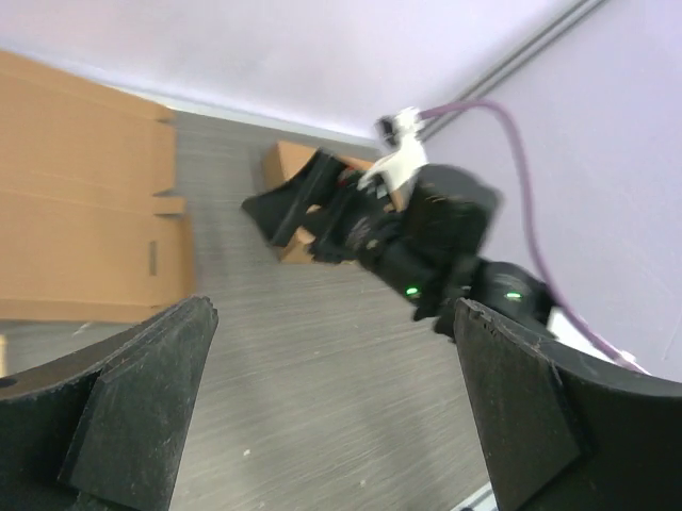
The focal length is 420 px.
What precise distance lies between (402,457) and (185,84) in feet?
2.191

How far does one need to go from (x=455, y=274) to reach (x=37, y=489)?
289 mm

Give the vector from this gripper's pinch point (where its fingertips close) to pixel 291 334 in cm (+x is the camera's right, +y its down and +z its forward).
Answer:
(-7.0, 9.3, 45.5)

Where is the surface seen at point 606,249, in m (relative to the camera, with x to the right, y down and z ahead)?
(0.453, -0.014, 0.709)

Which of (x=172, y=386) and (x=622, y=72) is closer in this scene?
(x=172, y=386)

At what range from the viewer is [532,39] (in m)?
0.777

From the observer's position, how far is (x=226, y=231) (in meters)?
0.603

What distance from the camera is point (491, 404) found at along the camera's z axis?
11.5cm

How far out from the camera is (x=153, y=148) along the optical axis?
1.900 feet

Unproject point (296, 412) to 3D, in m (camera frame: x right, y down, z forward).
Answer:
(-0.061, 0.209, 0.563)

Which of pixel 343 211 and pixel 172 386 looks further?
pixel 343 211

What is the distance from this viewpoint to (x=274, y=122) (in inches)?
29.53

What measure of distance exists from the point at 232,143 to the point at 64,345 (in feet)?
1.258

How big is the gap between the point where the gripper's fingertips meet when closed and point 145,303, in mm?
418

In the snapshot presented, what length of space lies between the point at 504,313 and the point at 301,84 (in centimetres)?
57.6

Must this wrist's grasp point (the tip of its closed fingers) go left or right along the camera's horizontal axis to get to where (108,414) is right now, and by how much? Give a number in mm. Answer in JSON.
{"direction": "left", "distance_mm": 43}

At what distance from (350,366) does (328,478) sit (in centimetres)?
15.9

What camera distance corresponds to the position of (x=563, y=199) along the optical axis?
760 mm

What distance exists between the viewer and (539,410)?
0.088 m

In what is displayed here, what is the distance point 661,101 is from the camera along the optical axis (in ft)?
2.117

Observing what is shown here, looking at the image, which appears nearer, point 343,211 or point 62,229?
point 343,211

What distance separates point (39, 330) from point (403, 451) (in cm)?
51.3

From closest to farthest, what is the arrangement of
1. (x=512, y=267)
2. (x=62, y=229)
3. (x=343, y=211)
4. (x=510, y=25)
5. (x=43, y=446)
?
(x=43, y=446)
(x=512, y=267)
(x=343, y=211)
(x=62, y=229)
(x=510, y=25)

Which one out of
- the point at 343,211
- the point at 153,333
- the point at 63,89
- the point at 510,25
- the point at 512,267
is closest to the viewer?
the point at 153,333

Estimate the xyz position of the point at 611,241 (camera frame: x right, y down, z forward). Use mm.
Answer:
(457, -28, 703)

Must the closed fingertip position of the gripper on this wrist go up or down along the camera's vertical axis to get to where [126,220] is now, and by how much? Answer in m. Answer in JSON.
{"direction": "up", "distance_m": 0.064}

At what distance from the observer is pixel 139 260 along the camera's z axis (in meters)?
0.510
